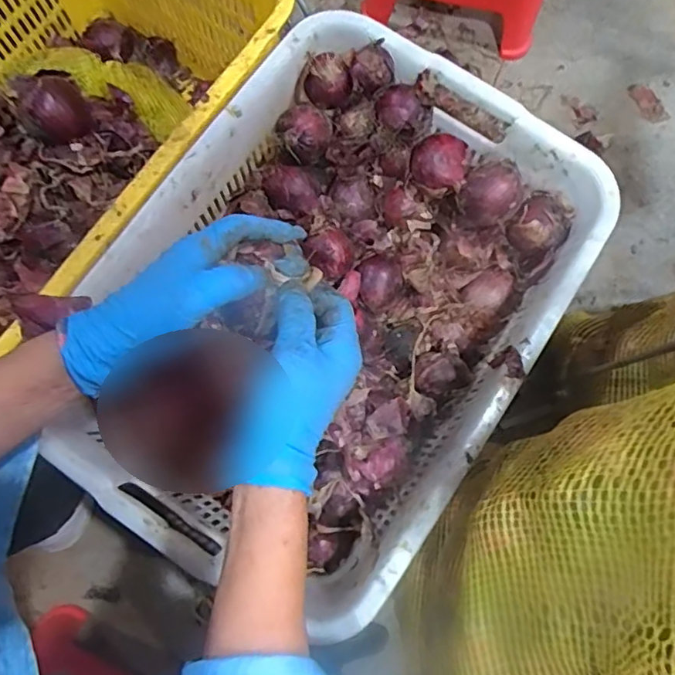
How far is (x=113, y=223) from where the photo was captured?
2.030 ft

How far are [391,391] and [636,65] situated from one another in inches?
30.83

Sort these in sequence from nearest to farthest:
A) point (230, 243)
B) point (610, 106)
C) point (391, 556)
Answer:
point (230, 243) < point (391, 556) < point (610, 106)

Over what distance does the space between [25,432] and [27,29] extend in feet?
2.40

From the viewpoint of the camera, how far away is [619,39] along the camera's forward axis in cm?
104.1

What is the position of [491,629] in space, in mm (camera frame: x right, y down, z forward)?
(121, 228, 448)

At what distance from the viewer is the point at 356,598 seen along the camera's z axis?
564 millimetres

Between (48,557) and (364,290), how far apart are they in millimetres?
591

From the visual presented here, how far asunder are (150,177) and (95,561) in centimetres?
55.7

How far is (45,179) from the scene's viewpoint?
77.8 centimetres

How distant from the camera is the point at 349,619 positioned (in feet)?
1.79

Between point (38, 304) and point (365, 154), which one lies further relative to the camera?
point (365, 154)

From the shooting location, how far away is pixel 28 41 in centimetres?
84.5

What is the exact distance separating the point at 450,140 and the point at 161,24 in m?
0.53

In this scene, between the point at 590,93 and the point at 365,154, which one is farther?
the point at 590,93

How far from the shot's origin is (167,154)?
63.6 centimetres

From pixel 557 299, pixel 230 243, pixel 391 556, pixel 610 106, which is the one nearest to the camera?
pixel 230 243

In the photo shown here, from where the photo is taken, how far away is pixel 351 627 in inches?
21.51

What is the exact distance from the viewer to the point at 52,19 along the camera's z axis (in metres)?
0.87

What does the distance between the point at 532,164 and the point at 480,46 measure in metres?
0.48

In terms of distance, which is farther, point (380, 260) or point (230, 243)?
point (380, 260)

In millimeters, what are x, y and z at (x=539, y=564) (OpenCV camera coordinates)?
(148, 166, 420)

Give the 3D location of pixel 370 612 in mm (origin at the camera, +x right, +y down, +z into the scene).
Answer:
(31, 262, 547)
